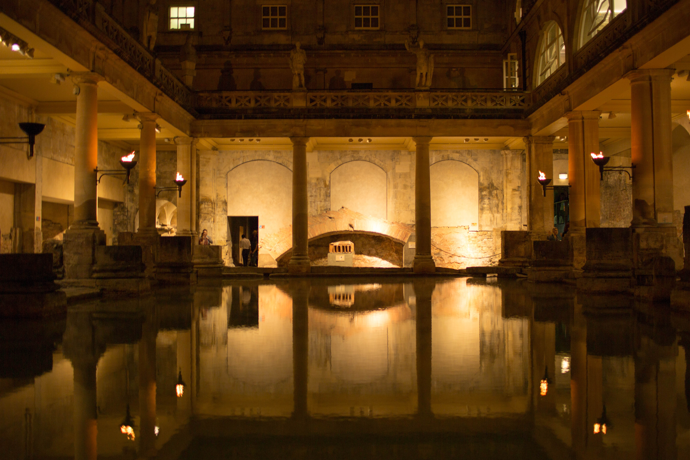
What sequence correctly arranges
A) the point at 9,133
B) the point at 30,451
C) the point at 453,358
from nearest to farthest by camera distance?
1. the point at 30,451
2. the point at 453,358
3. the point at 9,133

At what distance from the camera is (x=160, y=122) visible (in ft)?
66.5

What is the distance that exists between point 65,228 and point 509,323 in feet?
67.5

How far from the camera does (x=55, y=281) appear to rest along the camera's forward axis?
44.3ft

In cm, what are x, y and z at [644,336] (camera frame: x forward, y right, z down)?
(656, 342, 122)

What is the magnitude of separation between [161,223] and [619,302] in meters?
24.3

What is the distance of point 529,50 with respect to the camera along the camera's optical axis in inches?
975

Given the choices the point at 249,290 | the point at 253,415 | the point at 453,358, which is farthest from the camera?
the point at 249,290

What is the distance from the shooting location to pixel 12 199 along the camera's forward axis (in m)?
19.3

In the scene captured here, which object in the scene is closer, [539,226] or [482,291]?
[482,291]

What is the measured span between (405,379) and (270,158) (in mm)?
25138

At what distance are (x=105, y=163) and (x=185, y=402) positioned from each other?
2405 cm

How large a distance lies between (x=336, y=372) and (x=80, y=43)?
11890mm

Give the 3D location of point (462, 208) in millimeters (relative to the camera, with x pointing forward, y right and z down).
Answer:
(28833, 5856, -1066)

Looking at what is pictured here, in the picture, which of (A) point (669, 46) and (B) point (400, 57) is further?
(B) point (400, 57)

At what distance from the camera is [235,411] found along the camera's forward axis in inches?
147

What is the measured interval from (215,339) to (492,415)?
3.86 meters

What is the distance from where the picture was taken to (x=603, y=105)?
18825 millimetres

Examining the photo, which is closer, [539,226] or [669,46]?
[669,46]

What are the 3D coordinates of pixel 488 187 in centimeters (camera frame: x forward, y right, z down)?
(2878, 715, -212)

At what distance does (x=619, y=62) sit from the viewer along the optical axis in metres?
15.1

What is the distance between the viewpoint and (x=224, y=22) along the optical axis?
2884 centimetres

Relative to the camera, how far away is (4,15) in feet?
33.3
